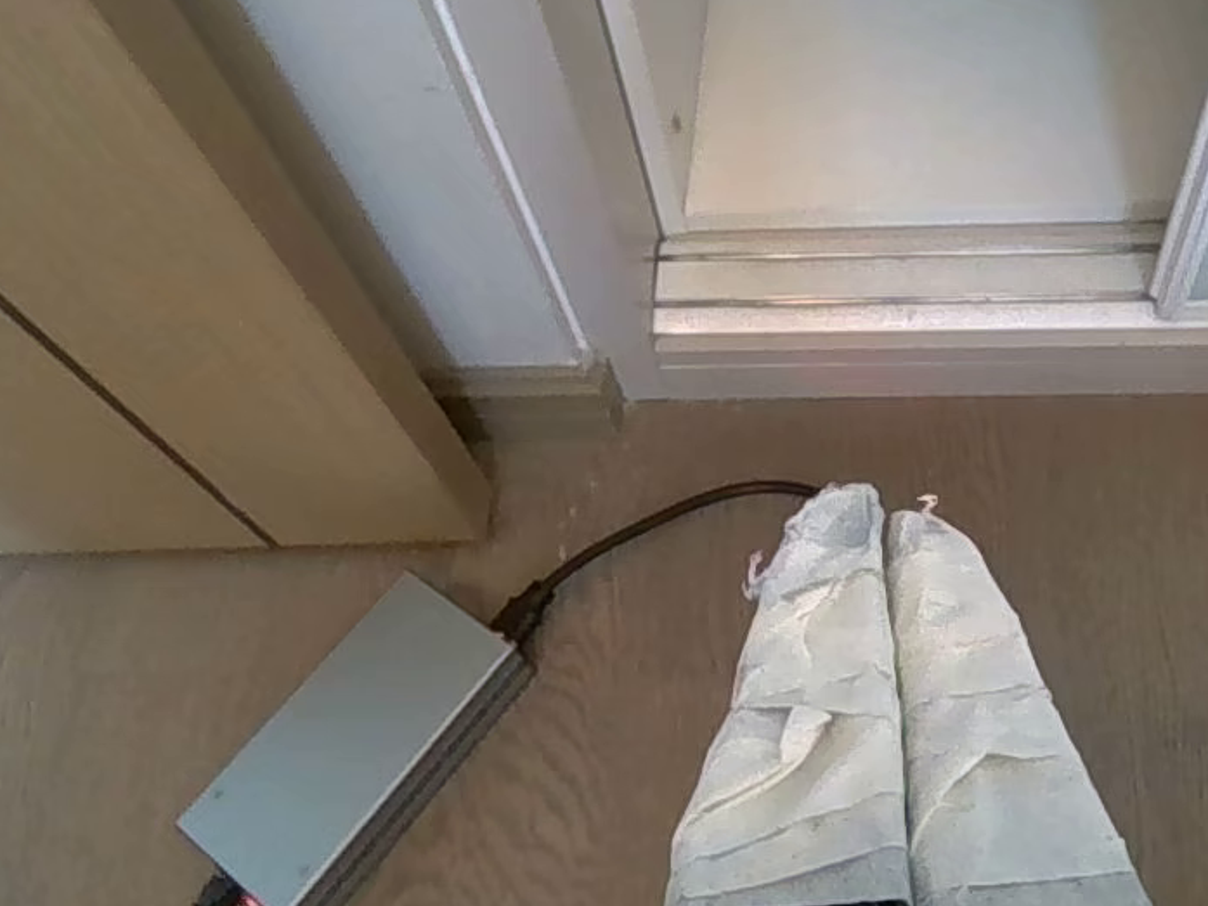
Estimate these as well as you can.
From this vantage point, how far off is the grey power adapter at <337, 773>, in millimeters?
I'd say 684mm.

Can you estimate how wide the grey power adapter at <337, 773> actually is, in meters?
Around 0.108m across.

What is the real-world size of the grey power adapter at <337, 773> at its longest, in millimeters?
I'd put the grey power adapter at <337, 773> at 205mm.

